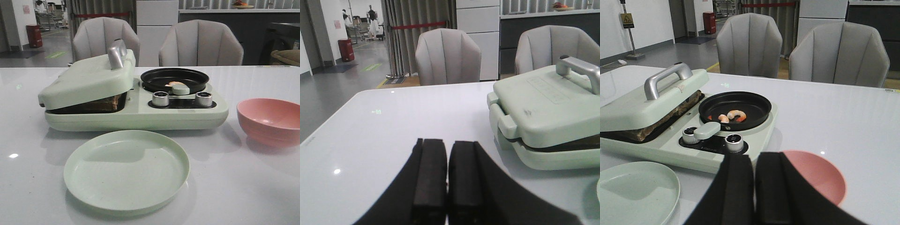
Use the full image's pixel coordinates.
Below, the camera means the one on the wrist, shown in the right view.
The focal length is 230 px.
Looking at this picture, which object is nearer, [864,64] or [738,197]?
[738,197]

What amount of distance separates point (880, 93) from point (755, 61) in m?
1.131

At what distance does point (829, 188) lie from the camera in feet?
1.193

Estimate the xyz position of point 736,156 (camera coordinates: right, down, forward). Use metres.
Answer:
(-0.006, 0.023, 0.106)

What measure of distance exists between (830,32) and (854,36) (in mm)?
119

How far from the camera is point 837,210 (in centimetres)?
6.8

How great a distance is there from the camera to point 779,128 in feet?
1.890

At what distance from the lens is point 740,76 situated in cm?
93.0

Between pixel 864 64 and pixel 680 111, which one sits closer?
pixel 680 111

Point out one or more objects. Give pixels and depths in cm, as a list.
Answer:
- black pan (736,106): 56.1 cm

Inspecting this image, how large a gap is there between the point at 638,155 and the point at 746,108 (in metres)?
0.249

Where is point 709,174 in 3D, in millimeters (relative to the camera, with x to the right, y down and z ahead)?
(-74, 125, 432)

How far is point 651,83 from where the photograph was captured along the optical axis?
424mm

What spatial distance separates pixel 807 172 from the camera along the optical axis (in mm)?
401

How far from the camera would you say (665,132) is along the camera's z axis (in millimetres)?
457

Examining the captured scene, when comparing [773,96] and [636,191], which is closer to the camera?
[636,191]

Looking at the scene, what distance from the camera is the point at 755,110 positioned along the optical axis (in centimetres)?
54.4

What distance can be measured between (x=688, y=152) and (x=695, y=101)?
0.203 meters
